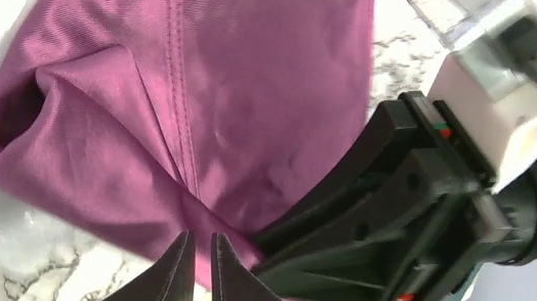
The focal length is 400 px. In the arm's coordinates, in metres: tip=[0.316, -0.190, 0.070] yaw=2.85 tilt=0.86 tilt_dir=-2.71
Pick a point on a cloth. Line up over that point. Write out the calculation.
Cloth: at (179, 88)
Spot straight below the gripper: (143, 208)
Error right in the image ≈ 0.026 m
Error up in the image ≈ 0.050 m
Image right, in the arm's axes = (cos(yaw), sin(yaw)) = (cos(2.85), sin(2.85)) = (-0.958, 0.287)
Image up, in the arm's axes = (-sin(yaw), cos(yaw)) = (-0.287, -0.958)
Move = error right · image right + error up · image up = 0.026 · (-0.958, 0.287) + 0.050 · (-0.287, -0.958) = (-0.039, -0.040) m
Goal = tip + move = (0.316, -0.190) + (-0.039, -0.040) = (0.277, -0.230) m
Length of the move = √((-0.039)² + (-0.040)²) = 0.056 m
Already lined up (within 0.02 m)? 0.056 ≥ 0.02, so no
